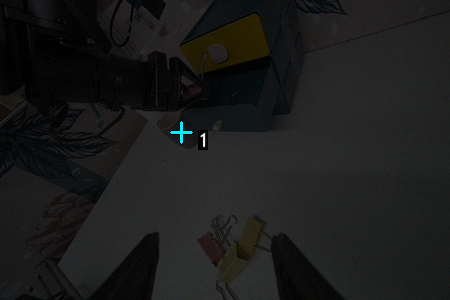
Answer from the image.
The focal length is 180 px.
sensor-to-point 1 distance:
48.1 centimeters
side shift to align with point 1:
left 9.0 centimeters
